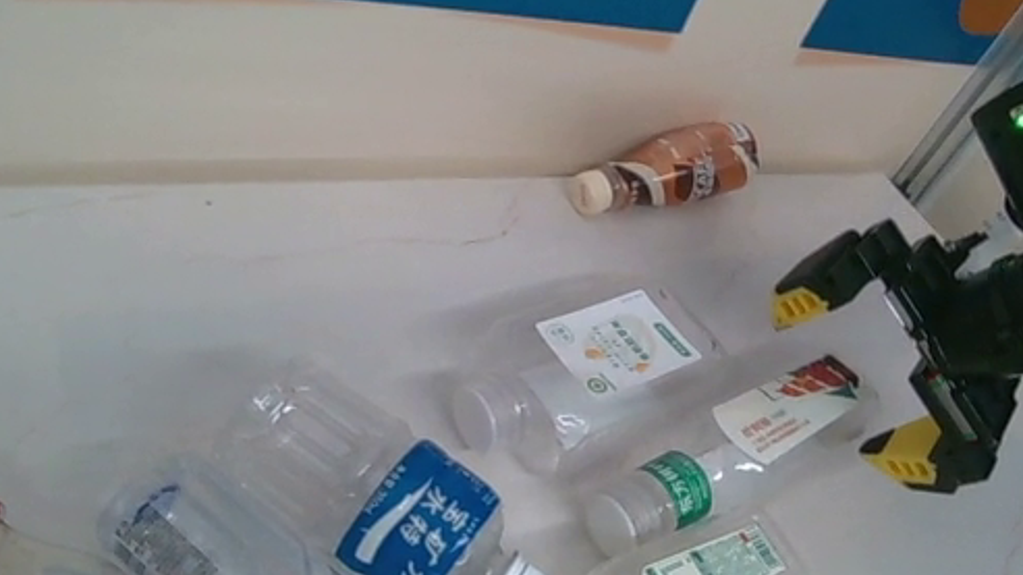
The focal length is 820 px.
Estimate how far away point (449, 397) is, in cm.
46.6
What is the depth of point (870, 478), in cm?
54.4
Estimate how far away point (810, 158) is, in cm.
79.1
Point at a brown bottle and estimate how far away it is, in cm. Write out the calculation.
Pixel: (673, 165)
Opposite edges: (654, 135), (670, 206)
Size in pixels = √((670 - 654)² + (206 - 135)²) = 73 px
Real size ≈ 5.7 cm
Depth = focal length × real size / size in pixels = 820 × 5.7 / 73 = 64.0 cm
